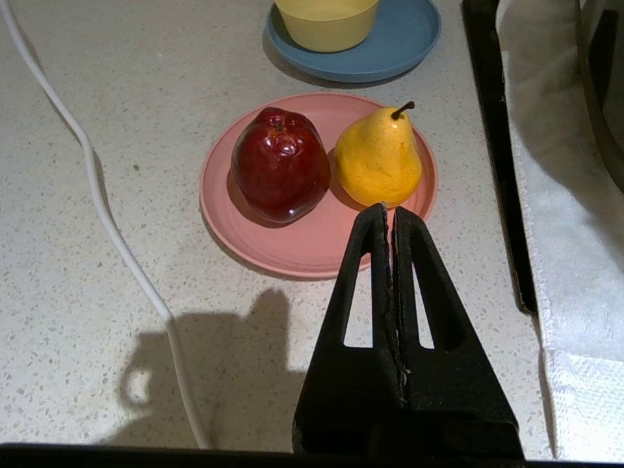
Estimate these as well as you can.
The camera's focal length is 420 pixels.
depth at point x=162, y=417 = 26.7 cm
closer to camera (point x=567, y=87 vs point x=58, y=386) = point x=58, y=386
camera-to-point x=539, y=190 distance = 35.0 cm
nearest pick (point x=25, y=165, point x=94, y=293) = point x=94, y=293
